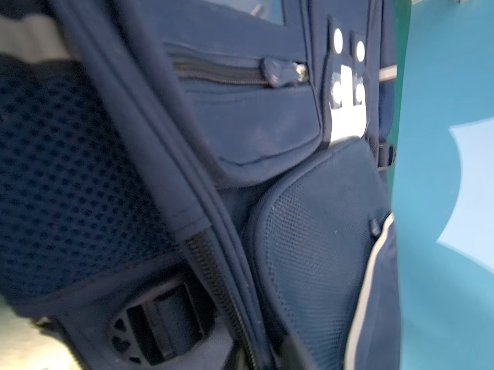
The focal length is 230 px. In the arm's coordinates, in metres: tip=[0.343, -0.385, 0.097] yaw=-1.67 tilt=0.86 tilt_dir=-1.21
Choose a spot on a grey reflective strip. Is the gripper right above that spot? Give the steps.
Grey reflective strip: at (35, 32)
Spot straight below the gripper: (264, 331)
Gap right in the picture ≈ -0.059 m
Gap up in the picture ≈ 0.091 m
Picture right, in the arm's axes = (cos(yaw), sin(yaw)) = (cos(-1.67), sin(-1.67)) = (-0.099, -0.995)
Picture up, in the arm's axes = (-sin(yaw), cos(yaw)) = (0.995, -0.099)
Move = gap right × picture right + gap up × picture up = -0.059 × (-0.099, -0.995) + 0.091 × (0.995, -0.099) = (0.096, 0.050) m
New position = tip + move = (0.343, -0.385) + (0.096, 0.050) = (0.439, -0.335) m
Length of the move = √(0.096² + 0.050²) = 0.108 m
Lined up (within 0.02 m)? 0.108 ≥ 0.02, so no
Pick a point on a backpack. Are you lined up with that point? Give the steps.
Backpack: at (76, 207)
Spot straight below the gripper: (264, 331)
Gap right in the picture ≈ -0.053 m
Gap up in the picture ≈ 0.052 m
Picture right, in the arm's axes = (cos(yaw), sin(yaw)) = (cos(-1.67), sin(-1.67)) = (-0.099, -0.995)
Picture up, in the arm's axes = (-sin(yaw), cos(yaw)) = (0.995, -0.099)
Move = gap right × picture right + gap up × picture up = -0.053 × (-0.099, -0.995) + 0.052 × (0.995, -0.099) = (0.057, 0.048) m
New position = tip + move = (0.343, -0.385) + (0.057, 0.048) = (0.400, -0.337) m
Length of the move = √(0.057² + 0.048²) = 0.075 m
Lined up (within 0.02 m)? 0.075 ≥ 0.02, so no
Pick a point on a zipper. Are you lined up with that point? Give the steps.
Zipper: at (275, 73)
Spot straight below the gripper: (264, 331)
Gap right in the picture ≈ 0.018 m
Gap up in the picture ≈ 0.102 m
Picture right, in the arm's axes = (cos(yaw), sin(yaw)) = (cos(-1.67), sin(-1.67)) = (-0.099, -0.995)
Picture up, in the arm's axes = (-sin(yaw), cos(yaw)) = (0.995, -0.099)
Move = gap right × picture right + gap up × picture up = 0.018 × (-0.099, -0.995) + 0.102 × (0.995, -0.099) = (0.100, -0.028) m
New position = tip + move = (0.343, -0.385) + (0.100, -0.028) = (0.443, -0.413) m
Length of the move = √(0.100² + (-0.028)²) = 0.104 m
Lined up (within 0.02 m)? 0.104 ≥ 0.02, so no
